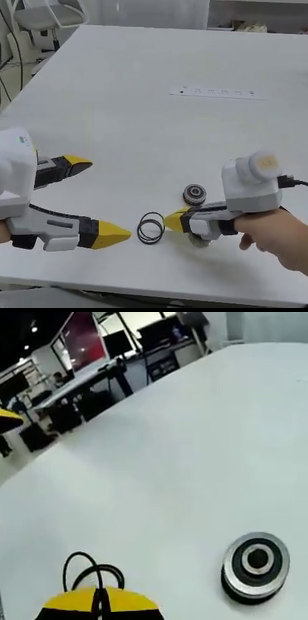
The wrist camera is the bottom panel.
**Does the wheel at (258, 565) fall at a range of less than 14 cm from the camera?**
yep

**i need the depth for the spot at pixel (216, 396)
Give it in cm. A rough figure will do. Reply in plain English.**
Estimated at 39 cm.

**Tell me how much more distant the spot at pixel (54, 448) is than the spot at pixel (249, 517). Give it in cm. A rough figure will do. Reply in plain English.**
Just about 32 cm.

